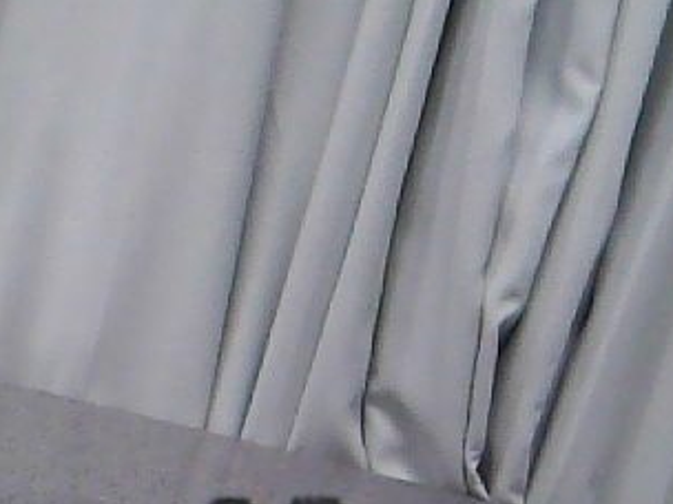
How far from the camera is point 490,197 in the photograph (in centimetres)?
71.2

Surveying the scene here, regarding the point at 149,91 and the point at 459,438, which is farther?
the point at 459,438

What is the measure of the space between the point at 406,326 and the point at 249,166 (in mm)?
151

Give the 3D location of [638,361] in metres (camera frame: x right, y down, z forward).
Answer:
(0.212, 0.077, 0.781)

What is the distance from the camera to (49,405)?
679 millimetres

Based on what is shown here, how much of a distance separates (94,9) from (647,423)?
48.2 cm

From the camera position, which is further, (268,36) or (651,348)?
(651,348)

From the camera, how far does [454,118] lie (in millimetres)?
713

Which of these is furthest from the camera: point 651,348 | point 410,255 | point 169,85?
point 651,348

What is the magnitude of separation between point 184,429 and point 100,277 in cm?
11.4

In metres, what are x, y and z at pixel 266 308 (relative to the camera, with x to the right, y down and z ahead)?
(-0.047, 0.038, 0.732)

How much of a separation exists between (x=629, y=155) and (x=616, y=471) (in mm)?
230

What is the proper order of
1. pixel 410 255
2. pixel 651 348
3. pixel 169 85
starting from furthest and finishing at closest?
pixel 651 348 > pixel 410 255 > pixel 169 85

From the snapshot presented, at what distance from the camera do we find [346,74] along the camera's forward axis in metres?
0.70

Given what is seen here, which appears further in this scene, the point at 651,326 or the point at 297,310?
the point at 651,326

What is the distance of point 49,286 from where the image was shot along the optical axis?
0.71 m

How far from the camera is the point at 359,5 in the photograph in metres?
0.70

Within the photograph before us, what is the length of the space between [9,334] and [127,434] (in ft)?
0.36

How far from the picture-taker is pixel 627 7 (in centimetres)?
71.6

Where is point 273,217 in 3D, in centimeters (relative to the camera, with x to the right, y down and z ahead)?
(-4.2, -2.3, 73.1)

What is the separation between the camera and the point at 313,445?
0.74 meters

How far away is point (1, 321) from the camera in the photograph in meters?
0.71

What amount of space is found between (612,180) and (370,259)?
6.53 inches
